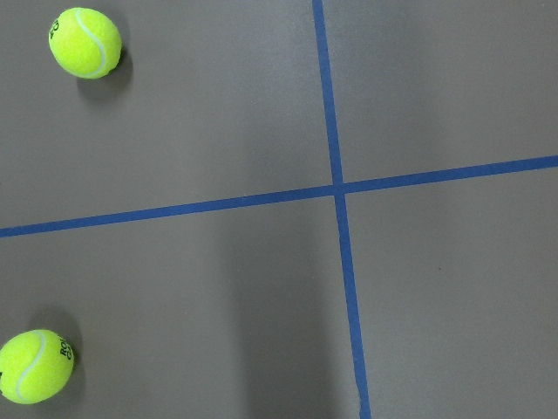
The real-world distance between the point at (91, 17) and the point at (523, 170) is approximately 42.7 cm.
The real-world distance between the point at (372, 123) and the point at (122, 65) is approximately 27.7 cm.
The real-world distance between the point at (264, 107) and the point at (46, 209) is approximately 26.7 cm.
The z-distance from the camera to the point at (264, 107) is 40.7 cm.
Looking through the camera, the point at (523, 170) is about 35.7 cm away.
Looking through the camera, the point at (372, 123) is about 38.5 cm away.
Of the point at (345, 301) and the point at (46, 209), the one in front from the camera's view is the point at (345, 301).
